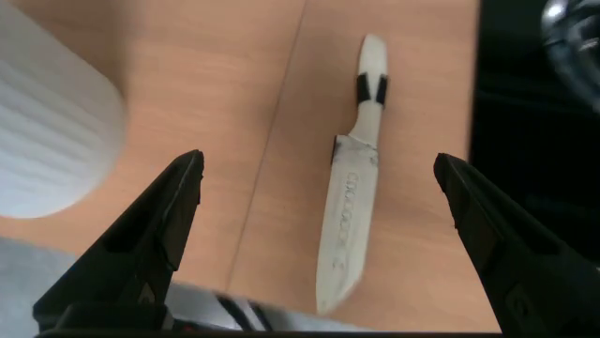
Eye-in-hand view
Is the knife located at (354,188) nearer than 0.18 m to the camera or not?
nope
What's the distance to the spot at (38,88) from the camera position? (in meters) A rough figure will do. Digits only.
0.21
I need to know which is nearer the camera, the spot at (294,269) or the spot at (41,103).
spot at (41,103)
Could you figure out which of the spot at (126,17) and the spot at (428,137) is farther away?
spot at (126,17)
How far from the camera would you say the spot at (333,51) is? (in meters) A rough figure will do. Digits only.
0.35
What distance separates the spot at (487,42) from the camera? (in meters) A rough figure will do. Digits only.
0.33
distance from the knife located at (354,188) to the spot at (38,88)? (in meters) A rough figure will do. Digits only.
0.26
